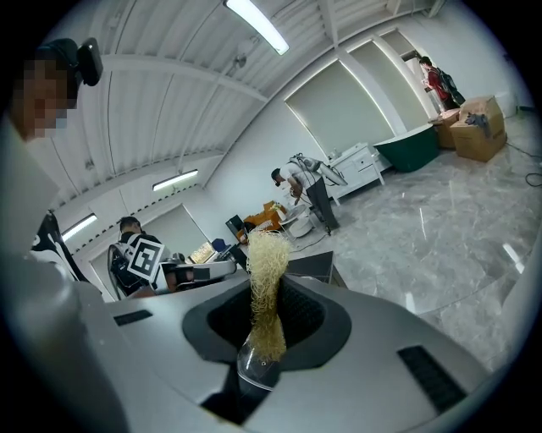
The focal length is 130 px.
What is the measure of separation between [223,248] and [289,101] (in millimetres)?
4478

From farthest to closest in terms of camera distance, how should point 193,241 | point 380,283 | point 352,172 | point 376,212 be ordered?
point 193,241, point 352,172, point 376,212, point 380,283

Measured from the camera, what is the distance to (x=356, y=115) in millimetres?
1901

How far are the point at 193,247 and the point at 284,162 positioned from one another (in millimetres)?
3914

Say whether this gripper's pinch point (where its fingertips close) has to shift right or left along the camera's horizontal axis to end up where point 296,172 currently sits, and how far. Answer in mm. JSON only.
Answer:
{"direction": "right", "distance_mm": 345}

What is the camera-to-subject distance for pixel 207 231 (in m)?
4.33

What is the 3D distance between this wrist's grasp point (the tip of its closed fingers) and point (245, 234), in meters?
3.82

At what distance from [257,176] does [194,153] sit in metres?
1.74

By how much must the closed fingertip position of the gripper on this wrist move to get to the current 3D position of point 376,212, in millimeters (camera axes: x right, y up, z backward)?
(1408, 69, -1316)

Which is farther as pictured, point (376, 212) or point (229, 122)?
point (229, 122)

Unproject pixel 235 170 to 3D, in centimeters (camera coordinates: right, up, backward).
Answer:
(-105.9, 131.8, -369.0)

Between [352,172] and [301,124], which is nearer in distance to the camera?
[352,172]

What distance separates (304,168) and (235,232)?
3.52 m

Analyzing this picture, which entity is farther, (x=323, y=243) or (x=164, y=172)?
(x=164, y=172)

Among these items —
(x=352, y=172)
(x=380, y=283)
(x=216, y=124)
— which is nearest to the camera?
(x=380, y=283)

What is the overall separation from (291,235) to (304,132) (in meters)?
2.26

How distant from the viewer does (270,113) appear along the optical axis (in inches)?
101.12

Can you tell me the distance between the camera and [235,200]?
4224 millimetres

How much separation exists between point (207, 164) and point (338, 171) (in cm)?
367.9

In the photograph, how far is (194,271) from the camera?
17.9cm

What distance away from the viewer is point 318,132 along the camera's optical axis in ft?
7.91

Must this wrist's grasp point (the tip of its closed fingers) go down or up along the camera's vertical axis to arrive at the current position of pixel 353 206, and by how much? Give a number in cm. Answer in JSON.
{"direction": "up", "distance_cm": 17.4}

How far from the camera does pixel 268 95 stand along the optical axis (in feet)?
7.12

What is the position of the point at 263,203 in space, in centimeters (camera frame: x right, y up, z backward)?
(-21.4, 31.6, -380.5)

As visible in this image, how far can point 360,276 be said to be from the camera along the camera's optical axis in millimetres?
914

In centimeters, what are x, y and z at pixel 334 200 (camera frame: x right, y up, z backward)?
(125.5, 27.4, -235.7)

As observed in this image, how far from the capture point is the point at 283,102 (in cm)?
234.7
